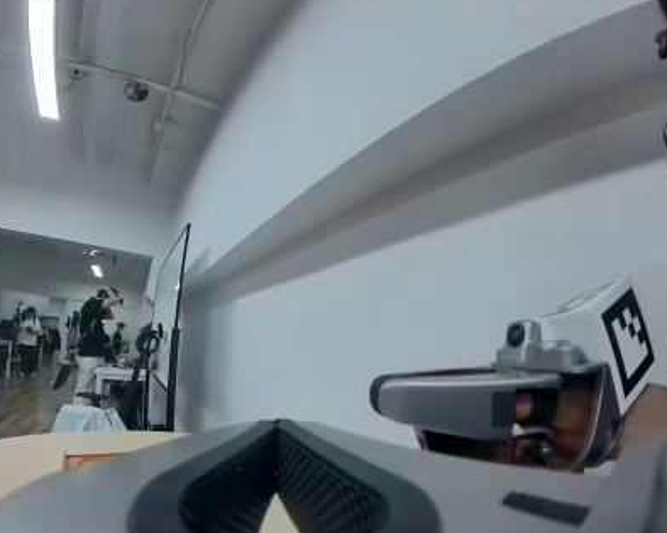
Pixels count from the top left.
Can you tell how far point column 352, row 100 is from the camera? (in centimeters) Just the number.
61.5
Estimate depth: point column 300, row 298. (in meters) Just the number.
0.874
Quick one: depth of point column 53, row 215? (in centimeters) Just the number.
185.2
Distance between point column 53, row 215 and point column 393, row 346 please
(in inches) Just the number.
142.9
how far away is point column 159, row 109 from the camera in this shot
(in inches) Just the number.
76.1
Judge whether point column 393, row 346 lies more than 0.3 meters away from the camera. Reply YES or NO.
YES
